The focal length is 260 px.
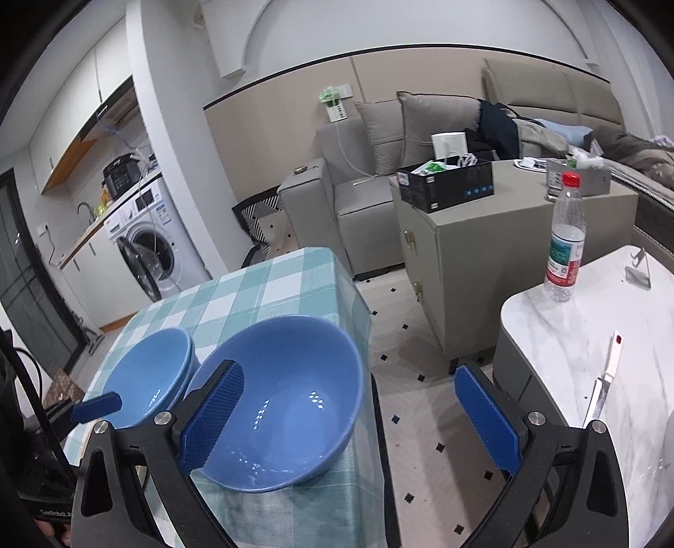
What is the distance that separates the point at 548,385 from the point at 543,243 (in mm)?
314

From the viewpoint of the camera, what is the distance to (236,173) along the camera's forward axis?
155.6cm

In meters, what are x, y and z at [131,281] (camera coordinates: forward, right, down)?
(1.438, -1.647, -0.081)

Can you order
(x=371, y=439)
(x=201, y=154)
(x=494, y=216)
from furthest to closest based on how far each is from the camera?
(x=201, y=154), (x=494, y=216), (x=371, y=439)

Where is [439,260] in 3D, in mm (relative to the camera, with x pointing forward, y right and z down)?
(463, 169, -59)

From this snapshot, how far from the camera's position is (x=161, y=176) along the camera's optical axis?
104.5cm

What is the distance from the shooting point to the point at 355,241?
107.7 centimetres

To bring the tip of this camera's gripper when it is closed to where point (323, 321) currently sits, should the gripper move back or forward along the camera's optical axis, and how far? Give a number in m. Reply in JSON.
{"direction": "forward", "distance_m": 0.099}

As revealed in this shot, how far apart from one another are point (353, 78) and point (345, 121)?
347 millimetres

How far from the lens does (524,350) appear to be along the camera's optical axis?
12.48 inches

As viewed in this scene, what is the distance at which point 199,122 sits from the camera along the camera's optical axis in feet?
3.935

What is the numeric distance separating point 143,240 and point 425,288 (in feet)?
5.072

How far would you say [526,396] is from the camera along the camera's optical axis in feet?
1.042

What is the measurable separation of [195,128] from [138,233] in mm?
740

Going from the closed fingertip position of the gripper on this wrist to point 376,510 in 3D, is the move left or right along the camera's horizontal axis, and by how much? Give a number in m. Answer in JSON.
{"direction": "right", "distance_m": 0.029}

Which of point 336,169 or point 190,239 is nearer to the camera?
point 190,239

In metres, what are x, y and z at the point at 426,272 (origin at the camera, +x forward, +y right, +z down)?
(0.605, 0.186, -0.046)

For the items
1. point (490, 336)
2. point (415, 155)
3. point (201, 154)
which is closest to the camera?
point (490, 336)

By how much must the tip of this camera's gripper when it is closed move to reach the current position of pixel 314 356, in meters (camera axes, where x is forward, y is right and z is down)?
(0.111, -0.034, 0.025)

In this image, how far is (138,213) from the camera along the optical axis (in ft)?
3.506

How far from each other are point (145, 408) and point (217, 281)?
397 mm

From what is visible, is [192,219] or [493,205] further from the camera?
[192,219]

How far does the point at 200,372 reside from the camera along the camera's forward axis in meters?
0.216

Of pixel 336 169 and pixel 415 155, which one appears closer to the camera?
pixel 415 155

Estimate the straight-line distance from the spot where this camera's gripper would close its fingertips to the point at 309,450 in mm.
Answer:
131

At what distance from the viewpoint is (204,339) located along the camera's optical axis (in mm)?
412

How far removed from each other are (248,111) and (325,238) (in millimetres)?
1147
